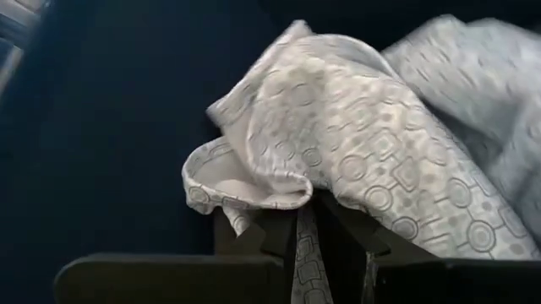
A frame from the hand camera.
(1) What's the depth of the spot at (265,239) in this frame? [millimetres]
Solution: 66 millimetres
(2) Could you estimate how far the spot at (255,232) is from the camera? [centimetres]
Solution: 7.0 centimetres
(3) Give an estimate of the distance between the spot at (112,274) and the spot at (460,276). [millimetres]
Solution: 46 millimetres
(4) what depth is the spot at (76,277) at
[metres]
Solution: 0.039 metres
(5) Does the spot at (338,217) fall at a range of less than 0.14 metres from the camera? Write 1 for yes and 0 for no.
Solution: 1
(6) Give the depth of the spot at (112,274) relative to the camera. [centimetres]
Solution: 3.8 centimetres
